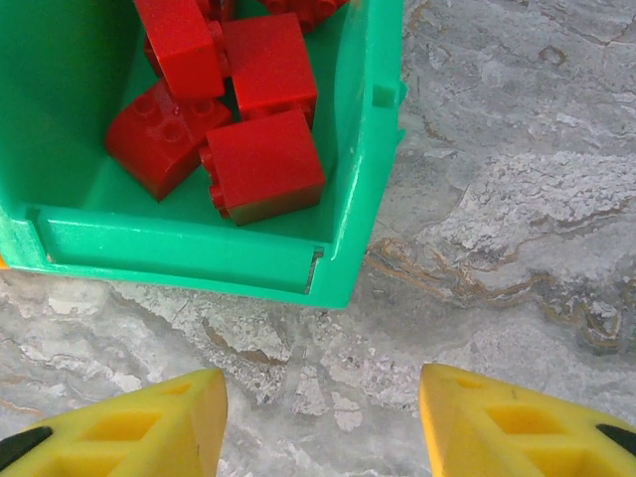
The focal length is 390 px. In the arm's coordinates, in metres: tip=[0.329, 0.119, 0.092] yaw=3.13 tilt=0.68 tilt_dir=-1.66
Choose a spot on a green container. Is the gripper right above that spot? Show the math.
Green container: pixel (78, 218)
Going straight down, the gripper lands at: (313, 362)
Offset right in the image ~ -0.076 m
Offset up in the image ~ 0.049 m
Image right, in the arm's axes = (cos(yaw), sin(yaw)) = (cos(3.13), sin(3.13)) = (-1.000, 0.012)
Image up, in the arm's axes = (-sin(yaw), cos(yaw)) = (-0.012, -1.000)
Move = offset right * image right + offset up * image up = -0.076 * (-1.000, 0.012) + 0.049 * (-0.012, -1.000) = (0.075, -0.050) m
Target = tip + move = (0.329, 0.119) + (0.075, -0.050) = (0.404, 0.069) m
Length of the move = sqrt(0.075**2 + (-0.050)**2) = 0.090 m
Lined up (within 0.02 m)? 0.090 >= 0.02, so no
